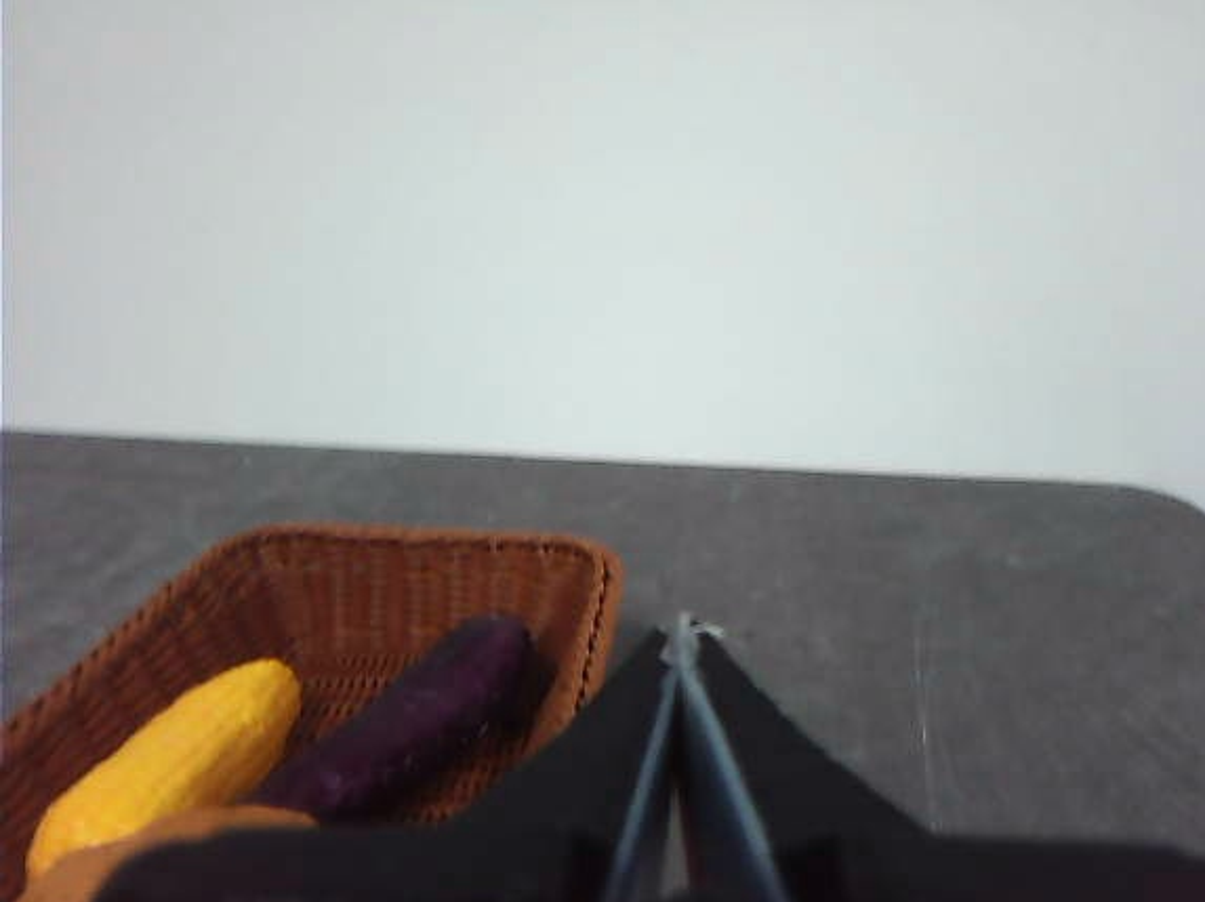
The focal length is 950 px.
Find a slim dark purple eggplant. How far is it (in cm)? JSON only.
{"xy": [459, 688], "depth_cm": 38.1}
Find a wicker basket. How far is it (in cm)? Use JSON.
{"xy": [339, 600], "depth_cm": 46.4}
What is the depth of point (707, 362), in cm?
73.6
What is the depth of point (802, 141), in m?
0.674
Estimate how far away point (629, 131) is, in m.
0.673
